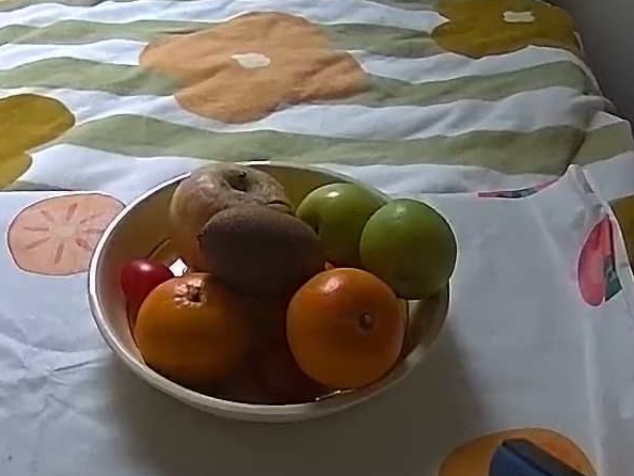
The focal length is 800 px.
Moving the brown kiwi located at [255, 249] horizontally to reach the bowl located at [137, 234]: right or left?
Left.
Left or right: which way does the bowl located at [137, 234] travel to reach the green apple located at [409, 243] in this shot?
Right.
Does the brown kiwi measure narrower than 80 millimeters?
Yes.
